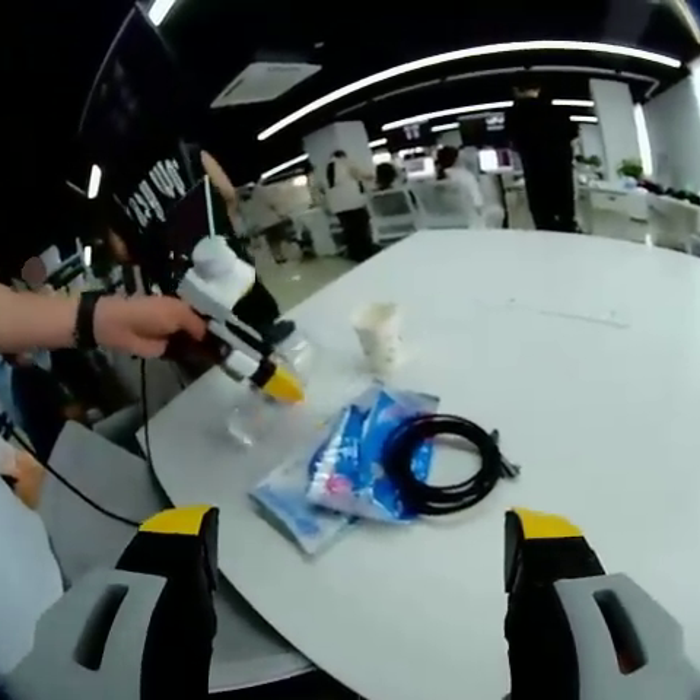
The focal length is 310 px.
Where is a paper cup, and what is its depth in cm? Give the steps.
Location: (376, 321)
Opposite edges: (376, 304), (376, 374)
Apparent span = 374 - 304 = 70 px
Real span ≈ 10.1 cm
Distance from the camera = focal length × real span / apparent span = 310 × 10.1 / 70 = 44.7 cm
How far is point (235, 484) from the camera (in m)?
0.340
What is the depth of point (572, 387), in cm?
30.9
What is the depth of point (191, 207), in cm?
57.1
